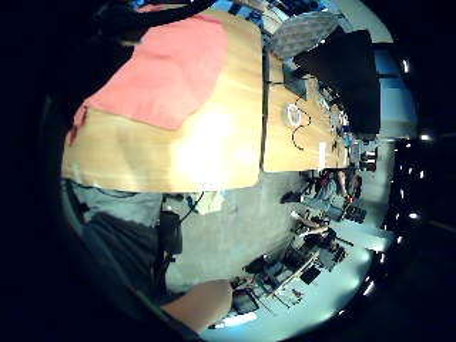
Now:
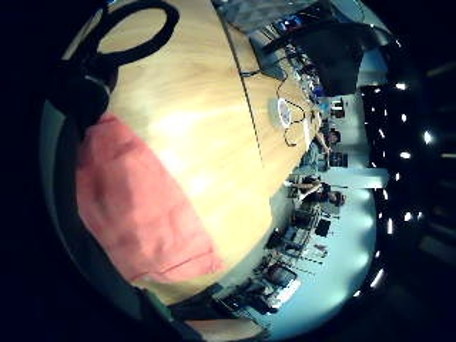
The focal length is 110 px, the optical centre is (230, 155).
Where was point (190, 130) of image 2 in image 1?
[215, 94]
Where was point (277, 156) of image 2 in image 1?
[282, 149]
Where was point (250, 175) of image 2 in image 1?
[250, 144]
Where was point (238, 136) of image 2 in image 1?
[248, 111]
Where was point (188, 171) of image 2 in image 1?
[206, 117]
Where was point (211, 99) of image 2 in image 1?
[234, 82]
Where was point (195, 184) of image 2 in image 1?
[207, 128]
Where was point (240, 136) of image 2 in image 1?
[249, 111]
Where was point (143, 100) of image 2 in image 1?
[193, 69]
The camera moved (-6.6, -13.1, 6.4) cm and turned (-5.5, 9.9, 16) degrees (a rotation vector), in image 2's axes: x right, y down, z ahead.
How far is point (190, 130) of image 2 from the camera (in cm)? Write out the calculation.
In image 1: (215, 94)
Lens distortion: too large to triangulate
Estimated depth ≈ 19.3 cm
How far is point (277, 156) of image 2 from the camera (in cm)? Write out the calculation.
In image 1: (282, 149)
Lens distortion: small
With the camera's turn undone = (282, 149) rotated by (5.5, -9.9, -16) degrees = (256, 128)
Shift in y = 128 − 156 = -28 px
Pixels from centre = 128 − 155 = -27 px
Depth = (focal length × move down − pixels from centre × move ahead) ÷ shift = (110 × (-13.1) − (-27) × 6.4) ÷ (-28) = (-1441 − (-172.8)) ÷ (-28) = -1268.2 ÷ (-28) = 45.3 cm
